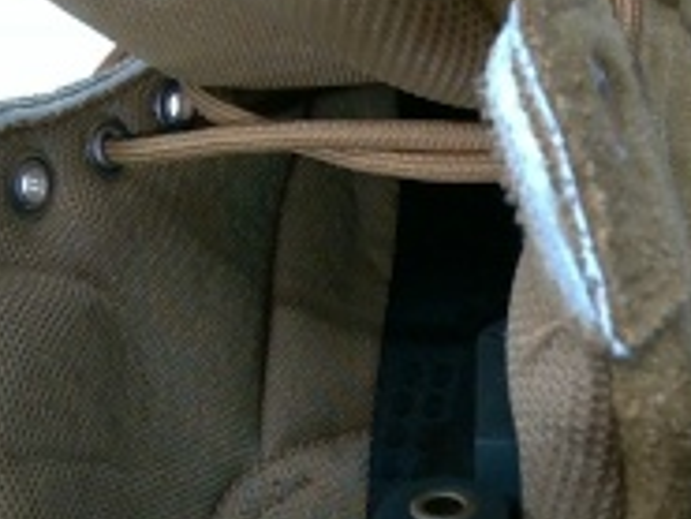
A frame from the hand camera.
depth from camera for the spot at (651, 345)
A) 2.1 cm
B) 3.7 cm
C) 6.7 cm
C)
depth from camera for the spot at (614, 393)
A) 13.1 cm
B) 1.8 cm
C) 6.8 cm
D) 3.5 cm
C)
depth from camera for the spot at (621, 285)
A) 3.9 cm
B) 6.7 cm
B)
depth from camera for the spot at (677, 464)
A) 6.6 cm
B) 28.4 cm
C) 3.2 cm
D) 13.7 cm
A)
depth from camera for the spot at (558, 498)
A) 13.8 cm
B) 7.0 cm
B)
